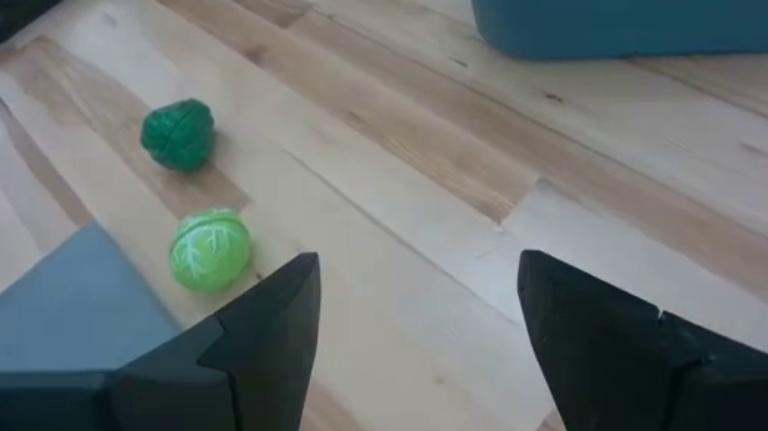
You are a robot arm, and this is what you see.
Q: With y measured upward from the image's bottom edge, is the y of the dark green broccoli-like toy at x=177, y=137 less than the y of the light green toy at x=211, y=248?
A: No.
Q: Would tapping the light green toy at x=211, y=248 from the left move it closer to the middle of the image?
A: Yes.
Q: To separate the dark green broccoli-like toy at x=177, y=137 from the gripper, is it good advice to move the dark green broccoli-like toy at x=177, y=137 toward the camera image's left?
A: Yes.
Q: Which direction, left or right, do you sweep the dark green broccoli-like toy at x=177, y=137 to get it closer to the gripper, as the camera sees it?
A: Right.
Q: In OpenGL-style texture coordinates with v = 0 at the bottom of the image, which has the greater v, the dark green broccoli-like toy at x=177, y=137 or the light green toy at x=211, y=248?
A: The dark green broccoli-like toy.
